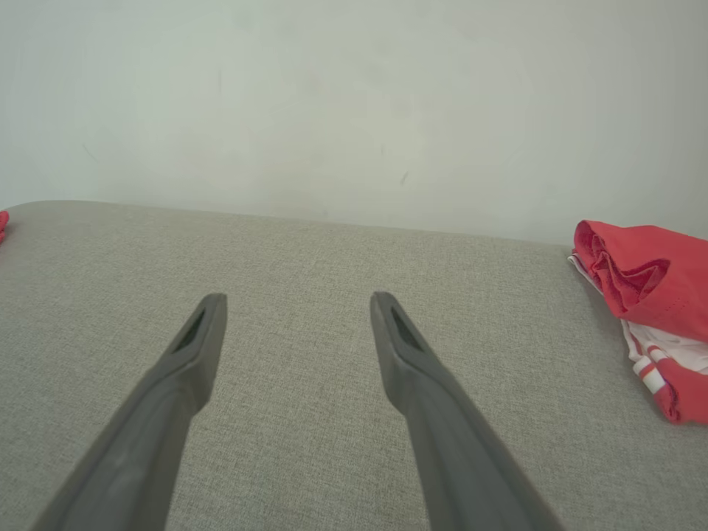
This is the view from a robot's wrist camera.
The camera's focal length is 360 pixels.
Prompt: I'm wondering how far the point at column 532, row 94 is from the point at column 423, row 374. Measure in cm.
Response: approx 43.4 centimetres

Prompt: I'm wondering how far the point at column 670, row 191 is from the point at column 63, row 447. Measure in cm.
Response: approx 61.9 centimetres

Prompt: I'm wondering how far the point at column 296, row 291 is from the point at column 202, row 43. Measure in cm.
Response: approx 38.0 centimetres

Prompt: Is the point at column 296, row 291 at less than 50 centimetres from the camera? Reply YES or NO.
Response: YES.

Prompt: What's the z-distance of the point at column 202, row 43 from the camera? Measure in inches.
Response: About 17.5 inches.

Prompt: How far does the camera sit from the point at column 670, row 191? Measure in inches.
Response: The depth is 17.5 inches.

